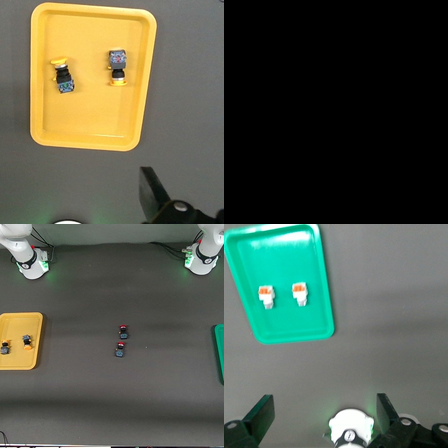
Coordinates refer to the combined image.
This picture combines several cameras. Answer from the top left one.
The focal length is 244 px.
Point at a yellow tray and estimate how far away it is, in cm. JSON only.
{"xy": [90, 121], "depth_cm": 60.4}
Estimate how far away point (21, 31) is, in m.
0.546
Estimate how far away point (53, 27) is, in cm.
53.9
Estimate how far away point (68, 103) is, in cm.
59.2
